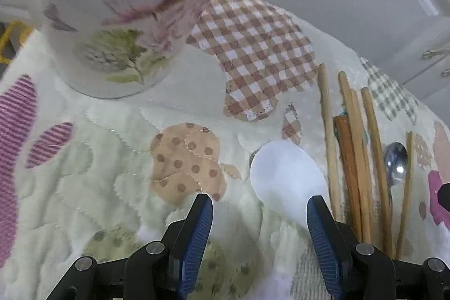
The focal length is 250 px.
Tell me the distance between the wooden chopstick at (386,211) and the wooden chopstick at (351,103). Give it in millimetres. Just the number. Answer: 104
